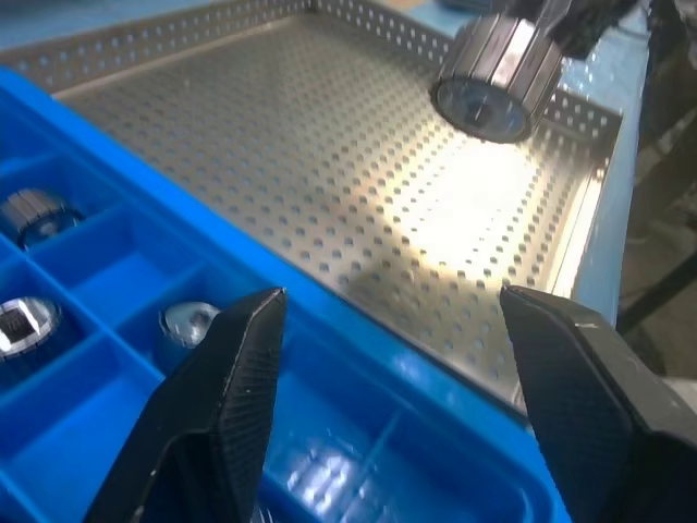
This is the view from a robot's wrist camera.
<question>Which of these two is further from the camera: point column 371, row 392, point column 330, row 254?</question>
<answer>Point column 330, row 254 is the farther one.</answer>
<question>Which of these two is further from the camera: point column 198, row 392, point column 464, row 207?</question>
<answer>Point column 464, row 207 is the farther one.</answer>
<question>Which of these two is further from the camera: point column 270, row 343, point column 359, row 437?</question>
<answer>Point column 359, row 437 is the farther one.</answer>
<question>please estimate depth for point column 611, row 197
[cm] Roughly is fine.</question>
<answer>Close to 38cm.</answer>
